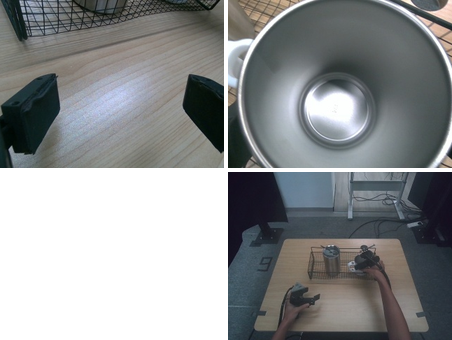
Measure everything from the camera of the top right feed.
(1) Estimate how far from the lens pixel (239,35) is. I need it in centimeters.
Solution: 14.8
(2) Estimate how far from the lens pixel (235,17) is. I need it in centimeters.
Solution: 13.7
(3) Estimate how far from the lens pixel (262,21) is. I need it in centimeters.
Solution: 18.1
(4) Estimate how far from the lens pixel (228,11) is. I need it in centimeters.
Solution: 12.8
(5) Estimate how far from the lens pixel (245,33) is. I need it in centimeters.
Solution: 15.5
